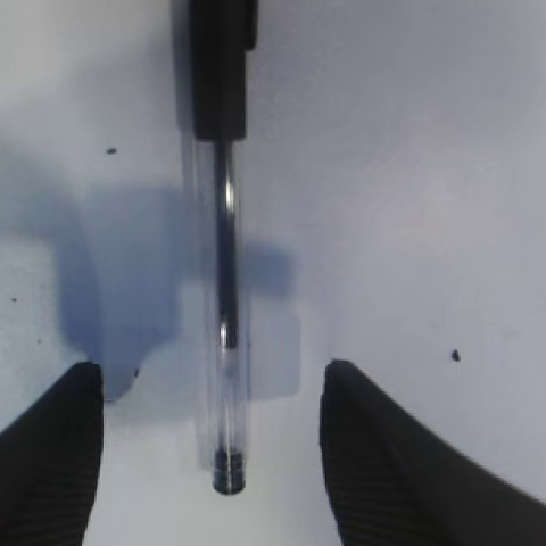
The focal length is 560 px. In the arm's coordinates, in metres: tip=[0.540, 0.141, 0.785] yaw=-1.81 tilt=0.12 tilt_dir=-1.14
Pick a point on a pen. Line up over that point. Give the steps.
Pen: pixel (223, 25)
Spot straight below the gripper: (209, 381)
Error right in the picture ~ 0.001 m
Error up in the picture ~ 0.074 m
Picture right, in the arm's axes = (cos(yaw), sin(yaw)) = (cos(-1.81), sin(-1.81)) = (-0.237, -0.972)
Picture up, in the arm's axes = (-sin(yaw), cos(yaw)) = (0.972, -0.237)
Move = error right * picture right + error up * picture up = 0.001 * (-0.237, -0.972) + 0.074 * (0.972, -0.237) = (0.072, -0.019) m
New position = tip + move = (0.540, 0.141) + (0.072, -0.019) = (0.612, 0.122) m
Length of the move = sqrt(0.072**2 + (-0.019)**2) = 0.074 m
Lined up to begin with (within 0.02 m)? 0.074 >= 0.02, so no
